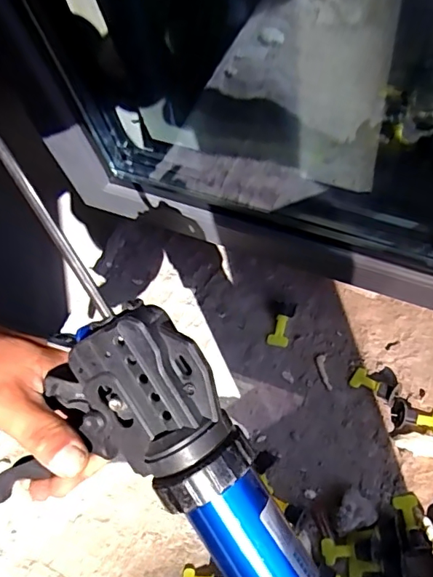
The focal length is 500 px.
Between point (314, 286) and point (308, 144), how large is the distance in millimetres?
236

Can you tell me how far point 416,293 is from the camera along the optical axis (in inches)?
20.79

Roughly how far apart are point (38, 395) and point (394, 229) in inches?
15.78

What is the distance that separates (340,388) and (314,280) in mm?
160

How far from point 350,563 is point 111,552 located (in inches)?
10.56

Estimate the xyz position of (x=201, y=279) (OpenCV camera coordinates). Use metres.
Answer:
(-0.016, -0.010, 0.714)

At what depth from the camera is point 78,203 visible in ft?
4.799

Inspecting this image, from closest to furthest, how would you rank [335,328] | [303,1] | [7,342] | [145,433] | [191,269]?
[145,433]
[7,342]
[335,328]
[191,269]
[303,1]

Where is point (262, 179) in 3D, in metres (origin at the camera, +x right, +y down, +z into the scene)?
(0.078, -0.168, 0.798)

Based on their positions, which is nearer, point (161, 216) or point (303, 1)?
point (161, 216)

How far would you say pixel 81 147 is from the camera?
1.987ft

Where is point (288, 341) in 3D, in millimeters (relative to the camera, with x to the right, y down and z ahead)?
(98, 71, 647)

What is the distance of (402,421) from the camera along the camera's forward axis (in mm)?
562

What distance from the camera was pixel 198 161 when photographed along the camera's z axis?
2.714 ft

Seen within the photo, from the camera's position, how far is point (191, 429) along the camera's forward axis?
0.297m

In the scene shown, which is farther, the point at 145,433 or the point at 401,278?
the point at 401,278

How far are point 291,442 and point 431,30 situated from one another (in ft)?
2.572

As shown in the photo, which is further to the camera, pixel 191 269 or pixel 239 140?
pixel 239 140

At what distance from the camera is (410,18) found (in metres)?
0.887

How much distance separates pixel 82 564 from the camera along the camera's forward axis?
22.33 inches

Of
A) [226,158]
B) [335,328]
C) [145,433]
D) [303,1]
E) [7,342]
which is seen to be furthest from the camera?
[303,1]

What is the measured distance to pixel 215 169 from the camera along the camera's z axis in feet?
2.704

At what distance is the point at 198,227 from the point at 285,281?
156 millimetres
